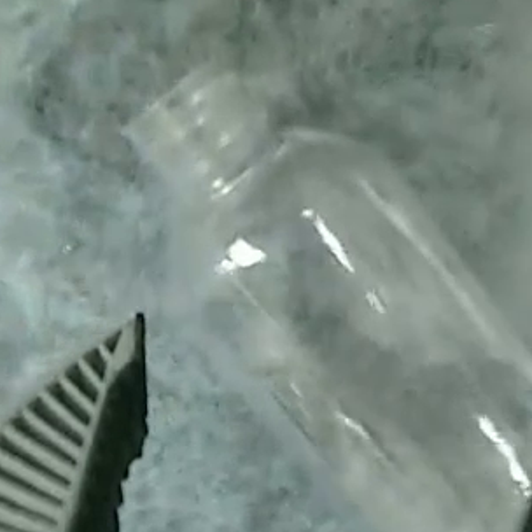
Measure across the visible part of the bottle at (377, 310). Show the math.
Real span: about 4.5 cm
Endpoints: (261, 410), (448, 249)
Span in the image = sqrt((448 - 261)^2 + (410 - 249)^2) = 247 px
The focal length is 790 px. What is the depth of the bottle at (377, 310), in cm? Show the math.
Distance = focal length * real span / span in the image = 790 * 4.5 / 247 = 14.4 cm
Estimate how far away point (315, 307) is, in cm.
14.3
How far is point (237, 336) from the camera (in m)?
0.145
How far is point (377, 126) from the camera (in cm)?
13.6
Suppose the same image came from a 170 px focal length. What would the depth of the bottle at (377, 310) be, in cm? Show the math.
Distance = focal length * real span / span in the image = 170 * 4.5 / 247 = 3.1 cm
